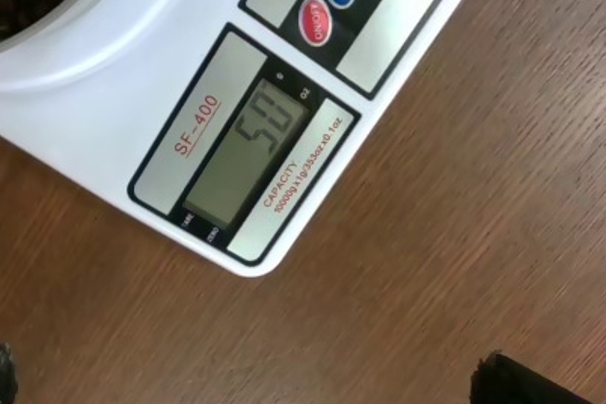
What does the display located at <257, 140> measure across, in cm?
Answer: 1.9 cm.
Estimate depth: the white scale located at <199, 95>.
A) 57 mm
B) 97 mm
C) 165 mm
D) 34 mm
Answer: C
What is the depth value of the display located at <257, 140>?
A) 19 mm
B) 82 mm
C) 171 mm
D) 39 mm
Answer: C
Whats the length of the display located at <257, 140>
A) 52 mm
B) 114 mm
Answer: A
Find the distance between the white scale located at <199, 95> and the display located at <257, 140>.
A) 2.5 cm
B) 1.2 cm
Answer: A
